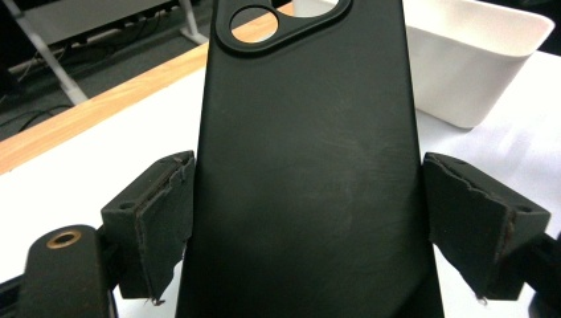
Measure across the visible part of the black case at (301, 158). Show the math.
Real size ~ 7.3 cm
Endpoints: (199, 158), (418, 158)
Size in the image = 418 - 199 = 219 px
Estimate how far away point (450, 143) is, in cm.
30.6
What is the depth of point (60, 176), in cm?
30.4
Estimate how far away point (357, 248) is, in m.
0.09
